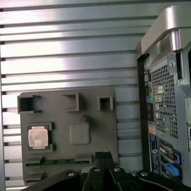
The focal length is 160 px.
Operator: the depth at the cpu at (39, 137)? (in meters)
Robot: 0.34 m
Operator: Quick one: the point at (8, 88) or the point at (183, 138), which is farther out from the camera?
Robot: the point at (8, 88)
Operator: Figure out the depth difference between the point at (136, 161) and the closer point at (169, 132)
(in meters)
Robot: 0.11 m
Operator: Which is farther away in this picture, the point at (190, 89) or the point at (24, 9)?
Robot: the point at (24, 9)
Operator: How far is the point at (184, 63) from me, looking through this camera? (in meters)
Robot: 0.21 m
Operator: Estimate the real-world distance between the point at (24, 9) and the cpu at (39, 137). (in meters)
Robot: 0.30 m
